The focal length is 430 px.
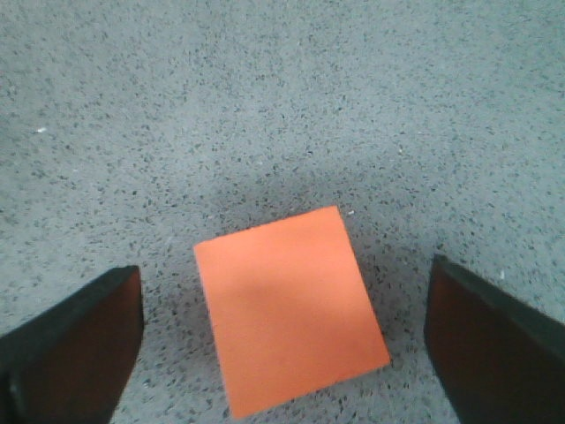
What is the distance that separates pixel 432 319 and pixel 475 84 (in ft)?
0.730

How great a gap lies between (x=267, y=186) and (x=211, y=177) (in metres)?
0.031

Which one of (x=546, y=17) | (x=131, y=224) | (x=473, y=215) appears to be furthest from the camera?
(x=546, y=17)

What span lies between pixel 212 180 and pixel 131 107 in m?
0.066

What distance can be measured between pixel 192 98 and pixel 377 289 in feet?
0.497

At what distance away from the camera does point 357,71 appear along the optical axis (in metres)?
0.276

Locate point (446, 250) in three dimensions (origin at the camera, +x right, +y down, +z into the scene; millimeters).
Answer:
(89, 32, 239)

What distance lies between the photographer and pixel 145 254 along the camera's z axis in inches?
8.70

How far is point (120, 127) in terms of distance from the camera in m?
0.246

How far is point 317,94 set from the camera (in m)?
0.267

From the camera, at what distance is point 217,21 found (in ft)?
0.918

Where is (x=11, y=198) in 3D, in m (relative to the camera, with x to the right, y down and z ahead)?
(-0.140, 0.003, 0.225)

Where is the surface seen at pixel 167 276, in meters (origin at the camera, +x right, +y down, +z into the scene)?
(-0.058, 0.042, 0.218)

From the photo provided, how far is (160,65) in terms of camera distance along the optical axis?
263mm

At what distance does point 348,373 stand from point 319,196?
0.353ft

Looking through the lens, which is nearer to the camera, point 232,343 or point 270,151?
point 232,343

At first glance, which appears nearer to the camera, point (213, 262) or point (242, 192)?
point (213, 262)

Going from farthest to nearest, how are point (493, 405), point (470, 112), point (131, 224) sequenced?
point (470, 112) > point (131, 224) > point (493, 405)

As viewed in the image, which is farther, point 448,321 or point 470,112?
point 470,112

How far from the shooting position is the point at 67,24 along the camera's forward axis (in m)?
0.268

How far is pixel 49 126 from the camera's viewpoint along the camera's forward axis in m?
0.241

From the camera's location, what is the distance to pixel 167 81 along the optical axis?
260 millimetres

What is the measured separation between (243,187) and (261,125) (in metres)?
0.041
